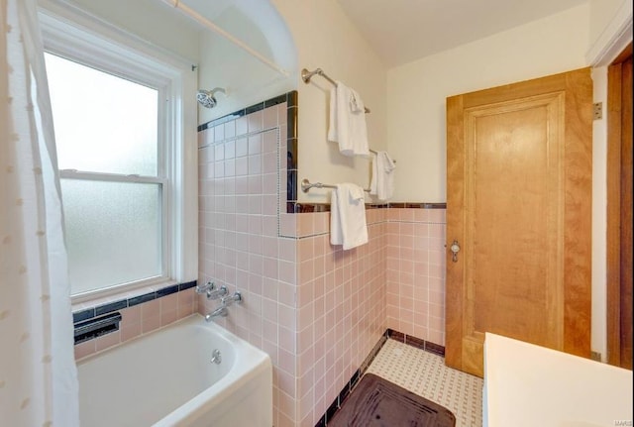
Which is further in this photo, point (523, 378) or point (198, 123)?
point (198, 123)

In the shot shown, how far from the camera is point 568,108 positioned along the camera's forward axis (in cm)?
140

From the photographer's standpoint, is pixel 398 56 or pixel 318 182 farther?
pixel 398 56

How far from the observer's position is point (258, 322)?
1.36 m

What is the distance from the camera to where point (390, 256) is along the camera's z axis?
2168mm

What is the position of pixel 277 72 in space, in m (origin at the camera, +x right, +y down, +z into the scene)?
(-0.20, -0.71, 1.25)

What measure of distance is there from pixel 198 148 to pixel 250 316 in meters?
1.17

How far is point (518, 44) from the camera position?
164 centimetres

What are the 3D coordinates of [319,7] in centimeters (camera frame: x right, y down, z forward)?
(1, -113, 135)

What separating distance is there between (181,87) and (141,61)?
23 cm

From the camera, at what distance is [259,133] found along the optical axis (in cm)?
133

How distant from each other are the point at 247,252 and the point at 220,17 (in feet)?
4.85

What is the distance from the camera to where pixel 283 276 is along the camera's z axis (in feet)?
4.04

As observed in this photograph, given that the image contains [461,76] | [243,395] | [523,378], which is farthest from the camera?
[461,76]

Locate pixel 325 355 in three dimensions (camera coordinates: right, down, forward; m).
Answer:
(0.05, 0.80, 1.39)

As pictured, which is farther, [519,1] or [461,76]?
[461,76]

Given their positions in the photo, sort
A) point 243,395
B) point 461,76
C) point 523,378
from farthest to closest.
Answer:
1. point 461,76
2. point 243,395
3. point 523,378

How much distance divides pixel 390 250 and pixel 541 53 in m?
1.66

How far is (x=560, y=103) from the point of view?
1430 mm

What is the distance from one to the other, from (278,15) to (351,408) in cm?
215

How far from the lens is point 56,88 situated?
123 cm

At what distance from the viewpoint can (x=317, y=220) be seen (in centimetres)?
131

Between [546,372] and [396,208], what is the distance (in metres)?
1.43
